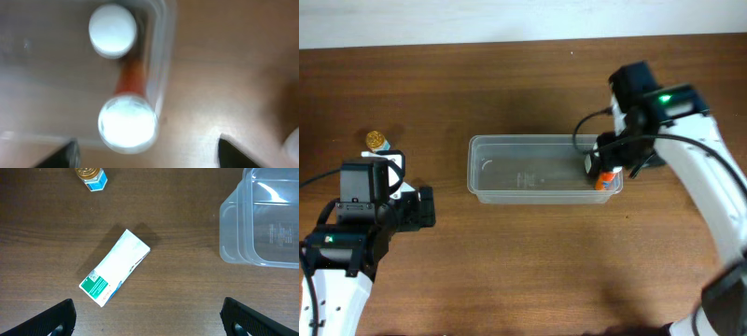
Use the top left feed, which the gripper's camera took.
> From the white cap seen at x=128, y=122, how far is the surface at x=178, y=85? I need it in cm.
15.2
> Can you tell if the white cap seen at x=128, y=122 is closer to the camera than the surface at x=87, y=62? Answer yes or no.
Yes
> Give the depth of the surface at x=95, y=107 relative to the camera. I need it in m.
0.263
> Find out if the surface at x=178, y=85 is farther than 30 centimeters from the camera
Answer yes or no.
No
